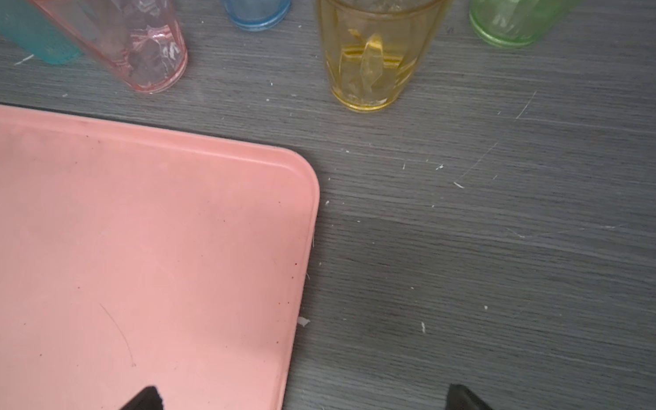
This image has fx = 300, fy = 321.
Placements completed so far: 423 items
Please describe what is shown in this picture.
The picture shows a pink tray on a dark, wood-grained surface, with several translucent coloured cups standing along the top edge of the view.
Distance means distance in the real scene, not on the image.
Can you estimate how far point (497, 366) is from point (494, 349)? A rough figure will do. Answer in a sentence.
Taking depth into account, point (494, 349) and point (497, 366) are 1 cm apart.
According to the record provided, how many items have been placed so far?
A total of 423 items have been placed so far.
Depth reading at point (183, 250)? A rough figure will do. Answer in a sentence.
From the lens, point (183, 250) is about 21 cm away.
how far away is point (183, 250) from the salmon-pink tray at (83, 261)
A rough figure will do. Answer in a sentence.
Between the salmon-pink tray at (83, 261) and point (183, 250), the distance is 8 cm.
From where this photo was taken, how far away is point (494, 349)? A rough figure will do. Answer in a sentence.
Point (494, 349) lies at roughly 19 cm from the camera.
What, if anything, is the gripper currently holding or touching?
The gripper does not appear to be holding anything.
